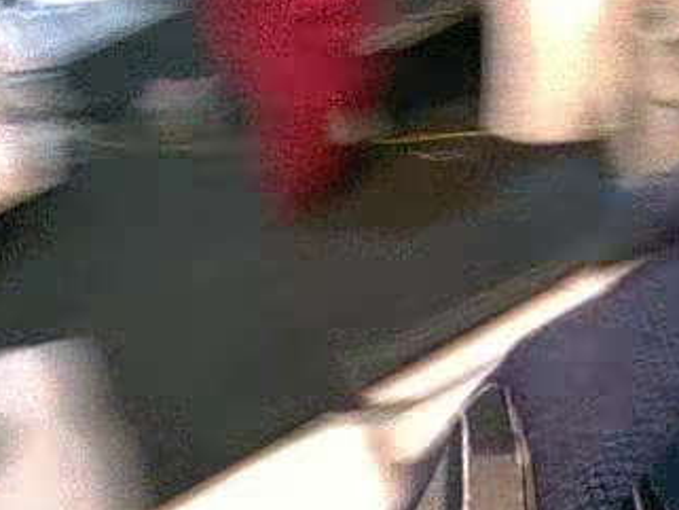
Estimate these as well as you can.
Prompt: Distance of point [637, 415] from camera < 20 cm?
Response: yep

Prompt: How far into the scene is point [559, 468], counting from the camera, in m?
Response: Roughly 0.072 m.

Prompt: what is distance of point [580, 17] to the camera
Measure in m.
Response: Somewhere near 0.858 m.

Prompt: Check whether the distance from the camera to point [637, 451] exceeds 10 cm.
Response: nope

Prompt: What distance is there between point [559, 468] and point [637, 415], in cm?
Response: approx 1.0 cm

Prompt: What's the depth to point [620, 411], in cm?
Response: About 7.6 cm from the camera.

